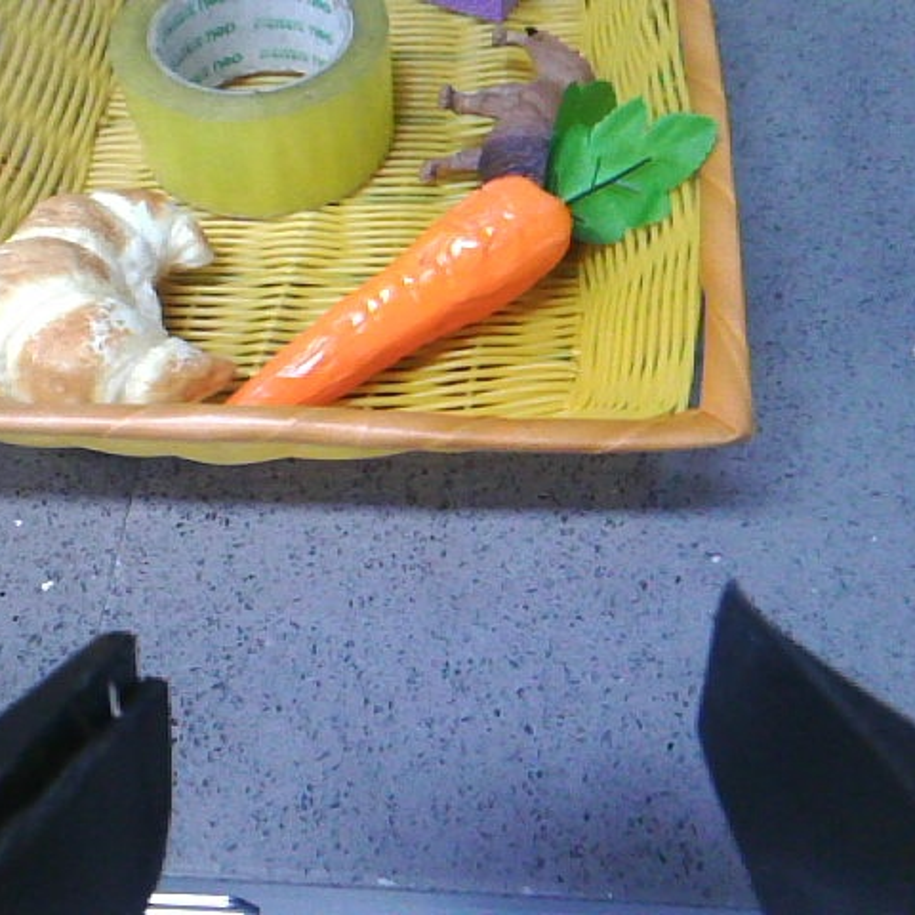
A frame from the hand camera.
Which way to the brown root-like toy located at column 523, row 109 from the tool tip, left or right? right
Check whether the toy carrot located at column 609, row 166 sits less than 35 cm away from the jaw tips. yes
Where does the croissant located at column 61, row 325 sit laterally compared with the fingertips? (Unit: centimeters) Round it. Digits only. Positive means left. 11
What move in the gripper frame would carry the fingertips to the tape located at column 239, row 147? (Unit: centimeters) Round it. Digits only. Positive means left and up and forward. (7, 5, 27)
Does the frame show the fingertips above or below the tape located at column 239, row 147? below
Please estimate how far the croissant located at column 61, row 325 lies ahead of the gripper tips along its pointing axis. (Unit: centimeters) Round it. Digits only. 19
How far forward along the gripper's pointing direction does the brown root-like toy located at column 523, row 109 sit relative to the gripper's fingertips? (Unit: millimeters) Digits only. 292
